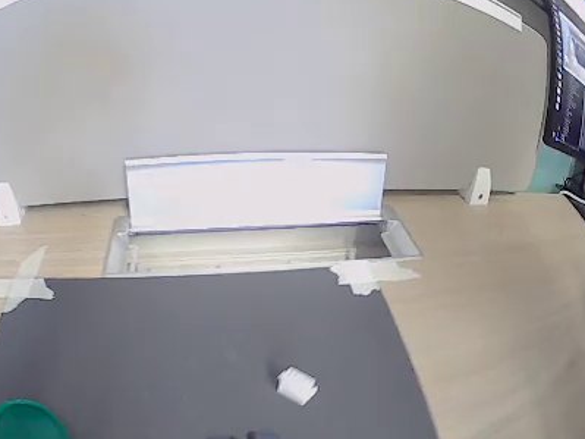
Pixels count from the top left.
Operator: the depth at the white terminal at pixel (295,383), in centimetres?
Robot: 28.9 cm
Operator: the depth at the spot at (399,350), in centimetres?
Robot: 34.1 cm
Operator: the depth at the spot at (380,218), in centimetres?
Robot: 52.8 cm
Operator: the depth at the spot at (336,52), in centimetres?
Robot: 42.7 cm
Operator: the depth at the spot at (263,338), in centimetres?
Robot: 34.4 cm
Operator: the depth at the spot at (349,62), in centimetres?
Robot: 43.5 cm
